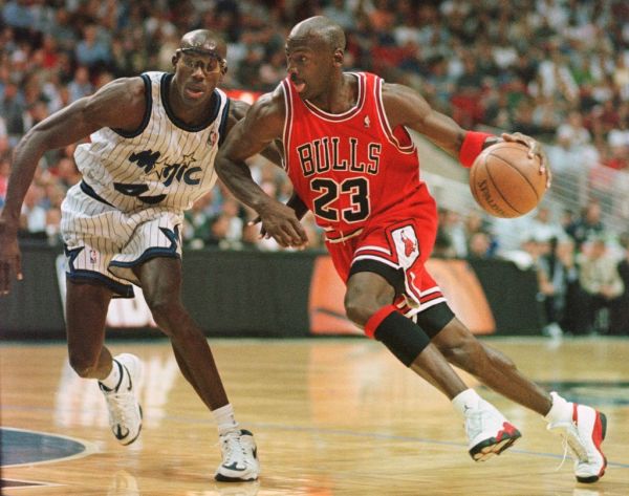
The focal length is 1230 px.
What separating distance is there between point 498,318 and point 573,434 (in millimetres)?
12242

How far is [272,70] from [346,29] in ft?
10.1

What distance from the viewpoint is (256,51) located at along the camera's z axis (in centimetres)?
2042

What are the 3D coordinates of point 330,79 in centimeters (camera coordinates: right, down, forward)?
(7, -78, 568)

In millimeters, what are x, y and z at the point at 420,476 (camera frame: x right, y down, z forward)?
(475, 1021, 5516)

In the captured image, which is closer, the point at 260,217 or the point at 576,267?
the point at 260,217

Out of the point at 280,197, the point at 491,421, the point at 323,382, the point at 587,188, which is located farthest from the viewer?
the point at 587,188

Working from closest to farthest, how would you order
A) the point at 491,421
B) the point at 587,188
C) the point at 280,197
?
the point at 491,421 < the point at 280,197 < the point at 587,188

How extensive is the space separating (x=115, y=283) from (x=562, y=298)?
1419 centimetres

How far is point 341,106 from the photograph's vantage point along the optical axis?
18.9 feet

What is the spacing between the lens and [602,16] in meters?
26.5

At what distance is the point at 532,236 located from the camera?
770 inches

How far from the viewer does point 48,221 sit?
47.2ft

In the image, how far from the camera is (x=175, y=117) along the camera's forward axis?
5.99m

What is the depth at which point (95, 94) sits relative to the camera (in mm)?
5820

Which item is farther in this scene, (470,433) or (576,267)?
(576,267)

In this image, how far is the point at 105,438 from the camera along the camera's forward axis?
6.73 m

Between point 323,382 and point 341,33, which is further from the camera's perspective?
point 323,382

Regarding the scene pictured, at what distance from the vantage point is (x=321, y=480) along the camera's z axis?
17.5 feet

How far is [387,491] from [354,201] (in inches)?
54.7

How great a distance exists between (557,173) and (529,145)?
1669 centimetres

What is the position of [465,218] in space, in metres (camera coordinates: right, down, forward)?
(2.42, -0.47, 19.70)

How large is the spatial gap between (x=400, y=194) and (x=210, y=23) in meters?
15.4
